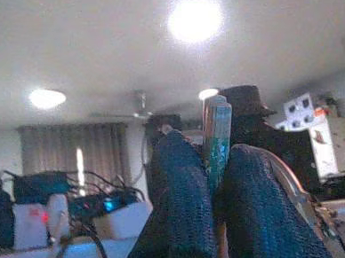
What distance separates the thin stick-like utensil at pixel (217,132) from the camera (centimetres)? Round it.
Its depth is about 9 cm.
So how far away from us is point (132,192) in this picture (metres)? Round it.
0.53 m or so.
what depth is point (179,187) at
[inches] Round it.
Depth: 3 in.
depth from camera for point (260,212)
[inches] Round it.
Close to 3 in.
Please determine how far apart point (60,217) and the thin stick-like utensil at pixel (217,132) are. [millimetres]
Straight line: 442 mm.
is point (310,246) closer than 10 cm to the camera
yes
